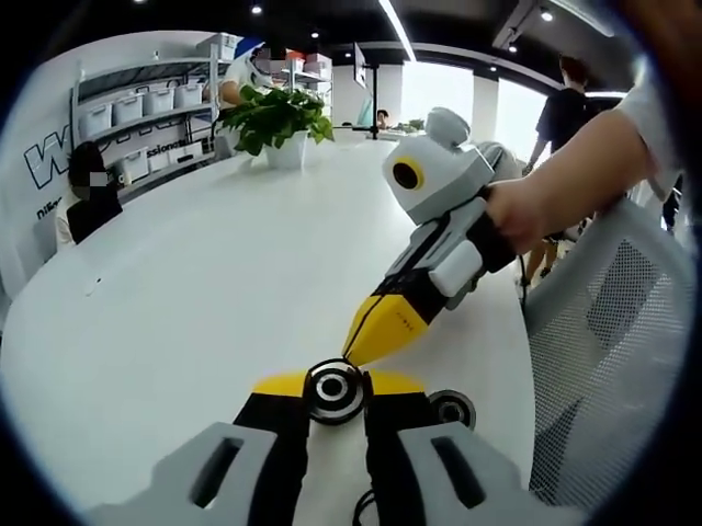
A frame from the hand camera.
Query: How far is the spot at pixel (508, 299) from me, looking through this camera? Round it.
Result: 22 centimetres.
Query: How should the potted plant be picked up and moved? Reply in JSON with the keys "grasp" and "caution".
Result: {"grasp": "Hold the pot firmly by its sides and keep it upright.", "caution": "Avoid pulling on or crushing the leaves."}
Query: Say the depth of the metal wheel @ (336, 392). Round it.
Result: 13 centimetres.
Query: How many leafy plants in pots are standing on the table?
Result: One
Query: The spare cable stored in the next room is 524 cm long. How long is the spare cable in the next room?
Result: 524 cm
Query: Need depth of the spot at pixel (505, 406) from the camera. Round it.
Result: 13 centimetres.
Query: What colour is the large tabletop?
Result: The tabletop is white.
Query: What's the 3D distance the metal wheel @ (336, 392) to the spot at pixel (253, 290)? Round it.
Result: 15 centimetres.
